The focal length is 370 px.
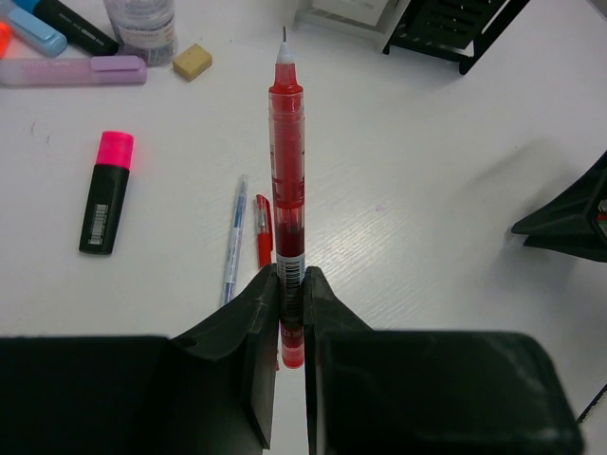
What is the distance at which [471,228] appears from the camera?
0.377 m

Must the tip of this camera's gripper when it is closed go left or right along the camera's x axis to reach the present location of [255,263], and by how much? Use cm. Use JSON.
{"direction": "left", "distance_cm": 3.7}

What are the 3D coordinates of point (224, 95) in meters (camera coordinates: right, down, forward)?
(-0.081, -0.135, 0.365)

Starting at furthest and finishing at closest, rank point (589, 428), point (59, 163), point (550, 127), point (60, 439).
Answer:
point (550, 127) → point (589, 428) → point (59, 163) → point (60, 439)

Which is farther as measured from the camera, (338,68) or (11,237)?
(338,68)

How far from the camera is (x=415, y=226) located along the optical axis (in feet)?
1.192

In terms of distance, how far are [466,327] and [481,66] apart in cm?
32.7

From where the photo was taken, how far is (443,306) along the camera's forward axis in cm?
34.2

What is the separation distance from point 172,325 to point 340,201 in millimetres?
184

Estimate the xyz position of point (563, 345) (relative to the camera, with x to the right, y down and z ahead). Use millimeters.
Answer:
(251, 111, 356)

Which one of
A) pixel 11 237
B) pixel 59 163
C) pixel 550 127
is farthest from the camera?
pixel 550 127

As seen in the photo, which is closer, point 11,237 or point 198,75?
point 11,237

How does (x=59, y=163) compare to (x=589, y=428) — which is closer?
(x=59, y=163)

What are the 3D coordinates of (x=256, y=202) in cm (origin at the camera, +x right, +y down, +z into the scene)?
(-4.5, -2.7, 33.4)

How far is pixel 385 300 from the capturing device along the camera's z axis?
1.087 ft

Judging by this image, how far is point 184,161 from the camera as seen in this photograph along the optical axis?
33.3 centimetres

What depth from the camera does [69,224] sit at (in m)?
0.295

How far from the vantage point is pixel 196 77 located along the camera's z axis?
365 mm

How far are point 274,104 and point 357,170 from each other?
0.929 ft

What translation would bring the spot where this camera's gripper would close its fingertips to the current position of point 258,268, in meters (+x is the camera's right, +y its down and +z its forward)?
(-0.035, 0.015, 0.167)

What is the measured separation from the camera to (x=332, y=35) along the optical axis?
1.385 feet

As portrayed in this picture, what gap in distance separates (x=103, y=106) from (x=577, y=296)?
1.643 feet

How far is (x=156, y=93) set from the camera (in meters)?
0.350

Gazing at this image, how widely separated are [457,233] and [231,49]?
0.986 ft

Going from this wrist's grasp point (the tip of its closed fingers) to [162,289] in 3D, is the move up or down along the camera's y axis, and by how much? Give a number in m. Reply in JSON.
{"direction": "down", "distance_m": 0.029}

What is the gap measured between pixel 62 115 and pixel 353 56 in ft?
0.989

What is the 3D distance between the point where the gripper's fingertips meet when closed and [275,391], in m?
0.176
